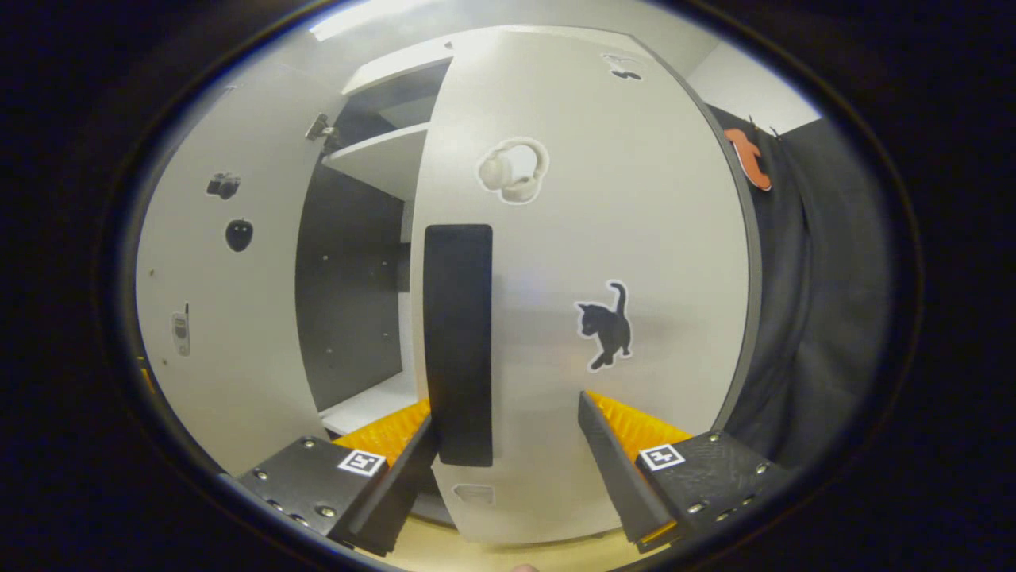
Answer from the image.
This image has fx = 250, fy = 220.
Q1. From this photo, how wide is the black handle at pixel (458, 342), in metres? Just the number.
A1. 0.031

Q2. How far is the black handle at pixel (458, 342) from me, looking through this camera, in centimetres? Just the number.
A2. 11.4

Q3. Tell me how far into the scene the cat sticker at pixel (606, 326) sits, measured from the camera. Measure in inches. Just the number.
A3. 5.5

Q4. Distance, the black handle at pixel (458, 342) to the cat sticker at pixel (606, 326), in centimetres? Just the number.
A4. 8.5

